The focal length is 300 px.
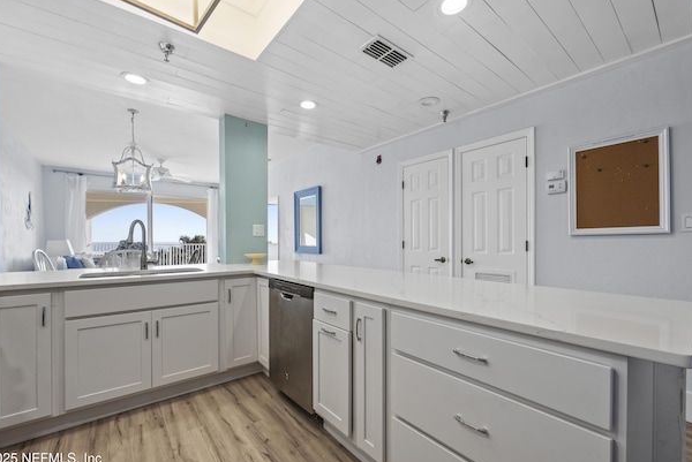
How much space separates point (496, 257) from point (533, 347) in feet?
6.80

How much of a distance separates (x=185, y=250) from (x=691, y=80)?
9390 mm

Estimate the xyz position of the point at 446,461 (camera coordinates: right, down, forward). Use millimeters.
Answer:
(356, 816, 1069)

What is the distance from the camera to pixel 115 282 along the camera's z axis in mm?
1861

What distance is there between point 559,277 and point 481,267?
0.62m

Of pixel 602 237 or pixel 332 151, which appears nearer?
pixel 602 237

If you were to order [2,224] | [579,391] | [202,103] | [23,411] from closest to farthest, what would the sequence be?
[579,391] < [23,411] < [202,103] < [2,224]

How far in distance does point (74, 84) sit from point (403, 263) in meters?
3.49

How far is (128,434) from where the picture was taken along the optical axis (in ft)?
5.63

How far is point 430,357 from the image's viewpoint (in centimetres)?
113

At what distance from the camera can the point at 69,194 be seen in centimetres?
638

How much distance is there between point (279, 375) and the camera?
208 centimetres

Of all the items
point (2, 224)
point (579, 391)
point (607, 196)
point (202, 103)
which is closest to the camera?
point (579, 391)

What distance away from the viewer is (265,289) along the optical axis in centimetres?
231

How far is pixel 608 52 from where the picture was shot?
1975 millimetres

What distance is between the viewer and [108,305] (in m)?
1.85

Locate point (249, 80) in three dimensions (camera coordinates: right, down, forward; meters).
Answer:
(-0.71, -1.11, 2.26)

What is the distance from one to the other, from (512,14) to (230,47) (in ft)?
5.30

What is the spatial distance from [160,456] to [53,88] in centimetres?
333

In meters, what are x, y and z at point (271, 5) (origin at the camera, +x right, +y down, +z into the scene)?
(-0.44, -1.32, 1.80)

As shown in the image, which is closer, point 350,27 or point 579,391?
point 579,391

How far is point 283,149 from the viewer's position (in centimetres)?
499

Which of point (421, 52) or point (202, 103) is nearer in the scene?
point (421, 52)
